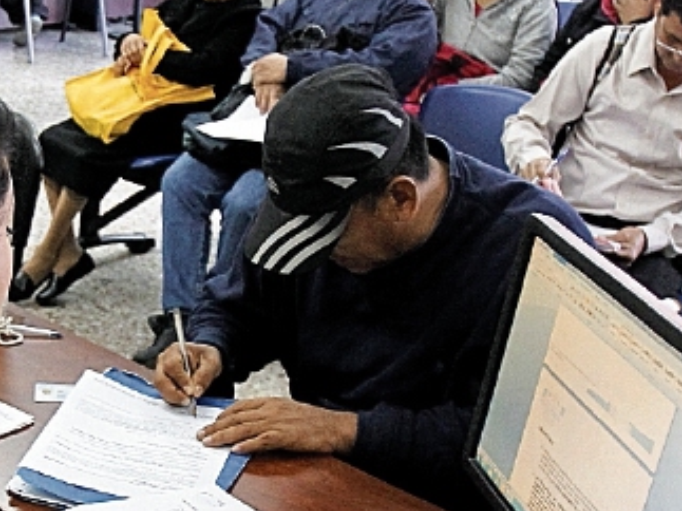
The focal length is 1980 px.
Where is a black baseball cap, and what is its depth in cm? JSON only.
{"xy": [324, 163], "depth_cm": 204.7}
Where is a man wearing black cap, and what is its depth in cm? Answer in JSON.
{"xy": [362, 290], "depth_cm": 223.3}
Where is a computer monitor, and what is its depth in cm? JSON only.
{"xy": [609, 480], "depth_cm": 158.9}
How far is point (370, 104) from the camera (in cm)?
208.1
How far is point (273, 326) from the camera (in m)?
2.34
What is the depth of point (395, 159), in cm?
209.1
